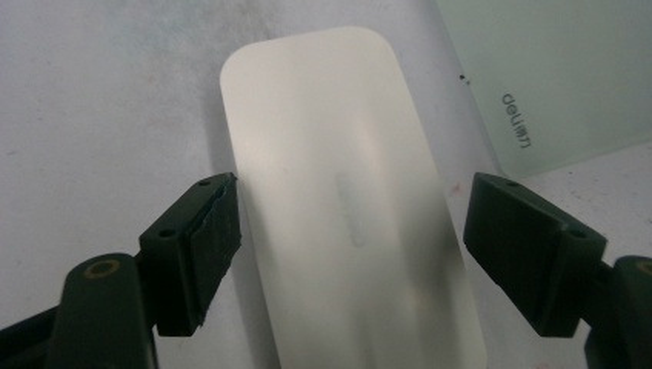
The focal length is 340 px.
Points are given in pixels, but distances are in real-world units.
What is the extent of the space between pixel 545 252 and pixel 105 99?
156mm

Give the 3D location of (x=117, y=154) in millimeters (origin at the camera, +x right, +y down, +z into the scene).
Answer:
(-81, -12, 130)

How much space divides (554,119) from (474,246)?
6.3 centimetres

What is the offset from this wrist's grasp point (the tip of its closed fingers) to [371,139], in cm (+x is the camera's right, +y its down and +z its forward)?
(0.7, -2.2, 0.2)

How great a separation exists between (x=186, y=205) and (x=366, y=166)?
59mm

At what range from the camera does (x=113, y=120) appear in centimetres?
13.2

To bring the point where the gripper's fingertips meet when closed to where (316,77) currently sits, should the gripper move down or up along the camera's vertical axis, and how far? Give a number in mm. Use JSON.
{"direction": "up", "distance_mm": 44}

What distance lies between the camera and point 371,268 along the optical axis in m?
0.108

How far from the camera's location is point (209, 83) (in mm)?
138

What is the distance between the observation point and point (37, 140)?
5.04 inches

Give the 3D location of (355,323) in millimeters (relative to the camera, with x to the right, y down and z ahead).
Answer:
(10, 44, 105)

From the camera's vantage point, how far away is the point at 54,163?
0.417ft

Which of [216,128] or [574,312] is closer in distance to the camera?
[574,312]

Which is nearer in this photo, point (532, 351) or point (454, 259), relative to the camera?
point (454, 259)

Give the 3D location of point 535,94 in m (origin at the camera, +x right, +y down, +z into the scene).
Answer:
(0.078, -0.033, 0.123)

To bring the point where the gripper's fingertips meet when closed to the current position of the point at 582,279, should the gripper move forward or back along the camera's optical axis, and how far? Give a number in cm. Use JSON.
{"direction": "back", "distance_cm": 4.6}

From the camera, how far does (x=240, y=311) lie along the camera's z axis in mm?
126

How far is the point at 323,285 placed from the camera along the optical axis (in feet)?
0.347

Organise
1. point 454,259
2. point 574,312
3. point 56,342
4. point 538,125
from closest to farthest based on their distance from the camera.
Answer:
point 56,342 → point 574,312 → point 454,259 → point 538,125

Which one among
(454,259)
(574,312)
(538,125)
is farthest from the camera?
(538,125)

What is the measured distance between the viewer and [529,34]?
4.74 inches

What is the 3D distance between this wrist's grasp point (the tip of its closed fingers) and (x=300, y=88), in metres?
0.044

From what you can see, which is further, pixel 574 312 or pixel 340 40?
pixel 340 40

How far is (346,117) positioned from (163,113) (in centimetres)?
7.5

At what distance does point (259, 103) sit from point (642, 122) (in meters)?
0.118

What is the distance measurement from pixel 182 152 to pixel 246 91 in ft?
0.130

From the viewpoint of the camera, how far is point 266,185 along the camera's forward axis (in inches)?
4.13
